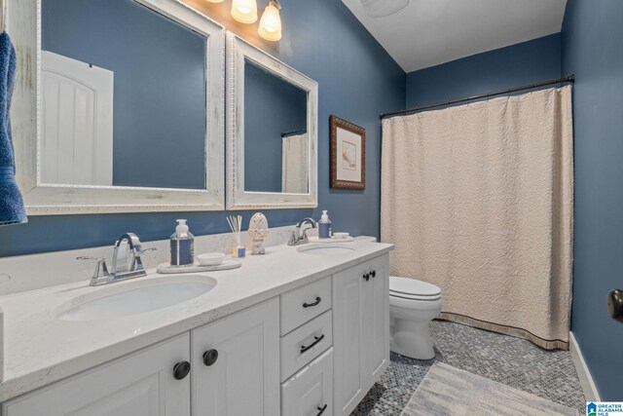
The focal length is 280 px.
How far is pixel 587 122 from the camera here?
1.57 meters

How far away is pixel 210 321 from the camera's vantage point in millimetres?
648

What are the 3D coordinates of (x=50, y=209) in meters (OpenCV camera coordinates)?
(-0.75, 0.01, 0.81)

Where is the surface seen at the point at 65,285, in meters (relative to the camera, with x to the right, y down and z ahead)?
(-0.71, 0.22, 0.81)

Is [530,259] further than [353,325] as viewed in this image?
Yes

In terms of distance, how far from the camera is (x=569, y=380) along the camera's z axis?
1.60 metres

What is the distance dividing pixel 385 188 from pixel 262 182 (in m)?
1.53

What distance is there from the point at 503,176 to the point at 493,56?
135 cm

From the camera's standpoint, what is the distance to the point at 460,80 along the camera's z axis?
9.41ft

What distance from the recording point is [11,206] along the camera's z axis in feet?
1.58

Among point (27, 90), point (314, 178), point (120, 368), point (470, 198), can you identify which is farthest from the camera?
point (470, 198)

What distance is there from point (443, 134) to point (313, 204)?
4.67 ft

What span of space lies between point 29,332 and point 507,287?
8.72 ft

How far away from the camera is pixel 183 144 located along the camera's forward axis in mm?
1157

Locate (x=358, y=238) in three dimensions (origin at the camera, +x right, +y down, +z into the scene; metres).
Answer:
(0.37, 0.24, 2.19)

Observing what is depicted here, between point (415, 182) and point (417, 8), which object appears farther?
point (415, 182)

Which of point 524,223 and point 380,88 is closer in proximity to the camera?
point 524,223

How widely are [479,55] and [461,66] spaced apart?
169mm

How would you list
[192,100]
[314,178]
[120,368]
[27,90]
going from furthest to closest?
[314,178] → [192,100] → [27,90] → [120,368]

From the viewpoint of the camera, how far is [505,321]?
2170mm

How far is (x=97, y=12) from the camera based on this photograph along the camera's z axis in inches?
36.6

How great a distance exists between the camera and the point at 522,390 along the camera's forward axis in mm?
1522

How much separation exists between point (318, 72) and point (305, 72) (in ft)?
0.49
